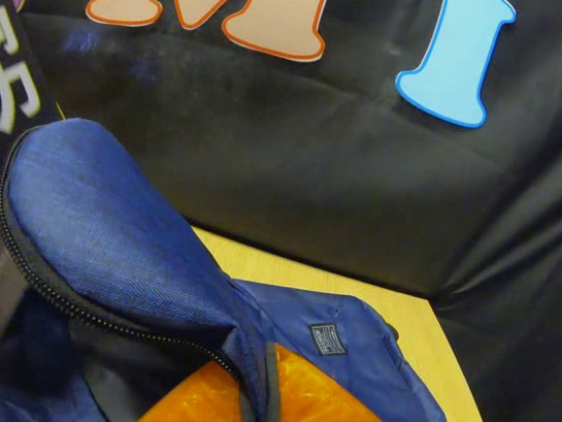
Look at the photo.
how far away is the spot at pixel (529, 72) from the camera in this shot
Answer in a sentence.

Relative to the camera, the spot at pixel (529, 72) sits at a depth of 15.1 in.

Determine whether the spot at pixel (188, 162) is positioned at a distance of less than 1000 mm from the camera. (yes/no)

Yes.

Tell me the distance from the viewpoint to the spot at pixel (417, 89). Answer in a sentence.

In camera coordinates, the spot at pixel (417, 89) has a depth of 16.3 in.

